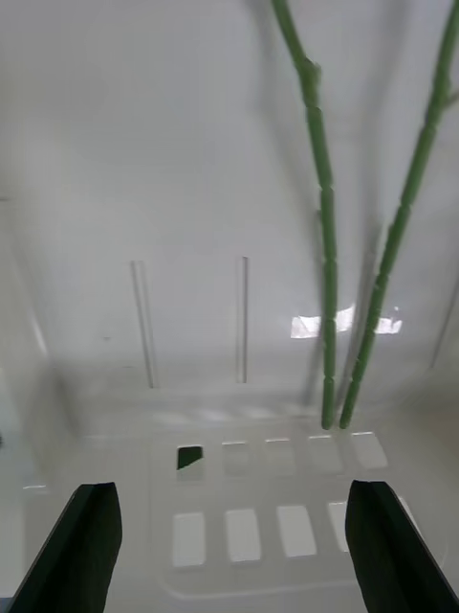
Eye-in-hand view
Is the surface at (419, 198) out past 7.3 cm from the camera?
yes
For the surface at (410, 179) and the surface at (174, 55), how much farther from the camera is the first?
2.5 cm
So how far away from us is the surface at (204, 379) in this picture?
20.3 cm
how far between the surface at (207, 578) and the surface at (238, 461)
5.8 cm
